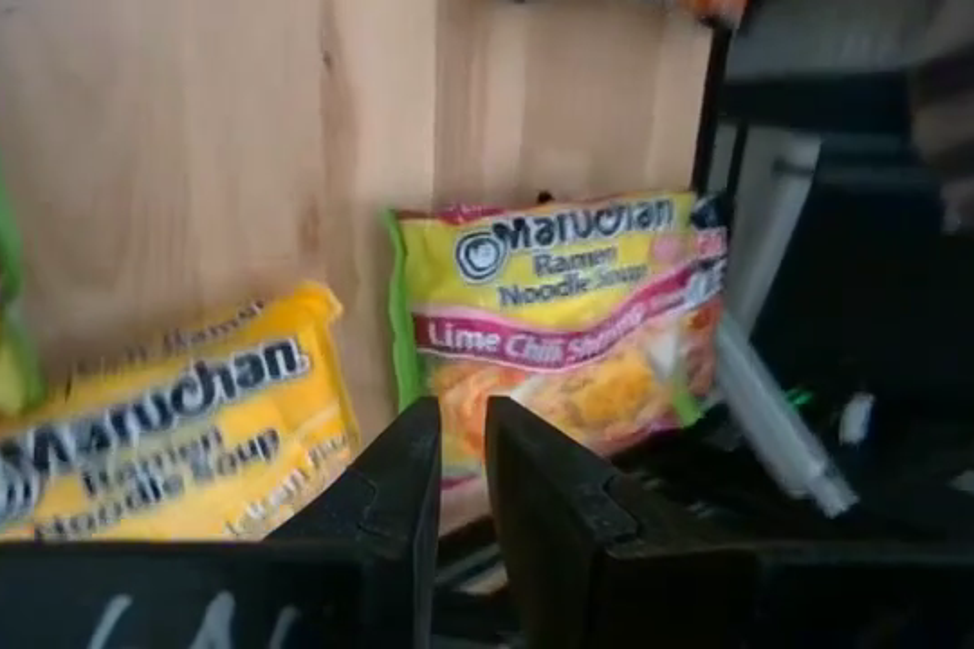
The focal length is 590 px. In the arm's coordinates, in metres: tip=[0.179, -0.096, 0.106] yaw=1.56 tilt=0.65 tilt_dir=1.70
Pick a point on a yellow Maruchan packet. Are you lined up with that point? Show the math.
Yellow Maruchan packet: pixel (190, 440)
Where the gripper would land, going straight down: (279, 336)
Error right in the image ≈ -0.031 m
Error up in the image ≈ -0.024 m
Image right, in the arm's axes = (cos(yaw), sin(yaw)) = (cos(1.56), sin(1.56)) = (0.011, 1.000)
Image up, in the arm's axes = (-sin(yaw), cos(yaw)) = (-1.000, 0.011)
Move = error right · image right + error up · image up = -0.031 · (0.011, 1.000) + (-0.024) · (-1.000, 0.011) = (0.024, -0.031) m
Target = tip + move = (0.179, -0.096) + (0.024, -0.031) = (0.203, -0.127) m
Distance to move = √(0.024² + (-0.031)²) = 0.039 m
Lined up (within 0.02 m)? 0.039 ≥ 0.02, so no
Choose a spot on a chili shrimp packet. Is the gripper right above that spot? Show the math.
Chili shrimp packet: pixel (556, 294)
Where the gripper would land, going straight down: (279, 336)
Error right in the image ≈ 0.105 m
Error up in the image ≈ 0.002 m
Image right, in the arm's axes = (cos(yaw), sin(yaw)) = (cos(1.56), sin(1.56)) = (0.011, 1.000)
Image up, in the arm's axes = (-sin(yaw), cos(yaw)) = (-1.000, 0.011)
Move = error right · image right + error up · image up = 0.105 · (0.011, 1.000) + 0.002 · (-1.000, 0.011) = (-0.001, 0.105) m
Target = tip + move = (0.179, -0.096) + (-0.001, 0.105) = (0.178, 0.009) m
Distance to move = √((-0.001)² + 0.105²) = 0.105 m
Lined up (within 0.02 m)? 0.105 ≥ 0.02, so no
